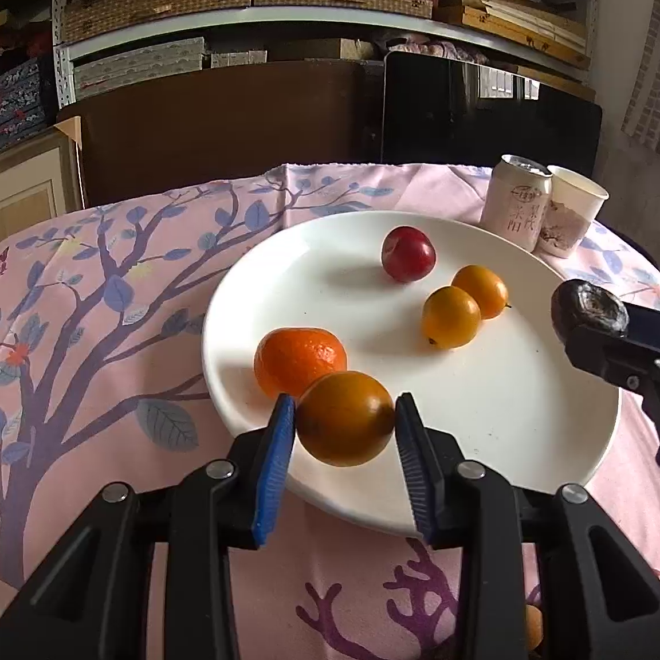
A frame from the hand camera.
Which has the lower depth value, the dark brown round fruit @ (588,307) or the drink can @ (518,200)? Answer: dark brown round fruit
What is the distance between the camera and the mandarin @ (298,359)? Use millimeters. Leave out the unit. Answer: 153
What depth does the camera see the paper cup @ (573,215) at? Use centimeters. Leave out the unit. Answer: 29
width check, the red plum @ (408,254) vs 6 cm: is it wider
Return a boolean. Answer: false
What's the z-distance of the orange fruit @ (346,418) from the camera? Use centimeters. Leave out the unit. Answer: 11
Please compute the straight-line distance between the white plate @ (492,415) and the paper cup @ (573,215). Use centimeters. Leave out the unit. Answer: 24
